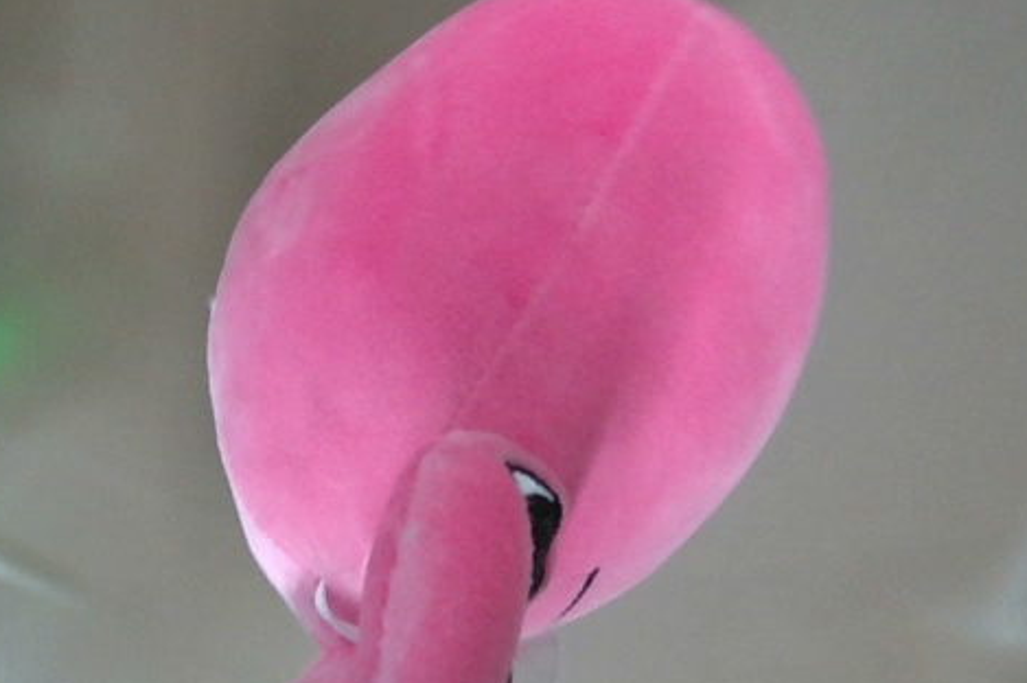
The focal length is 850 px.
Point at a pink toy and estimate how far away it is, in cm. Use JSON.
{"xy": [522, 287], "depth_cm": 14.9}
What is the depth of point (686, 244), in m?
0.152
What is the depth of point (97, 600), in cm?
91.2
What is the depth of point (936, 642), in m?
0.630
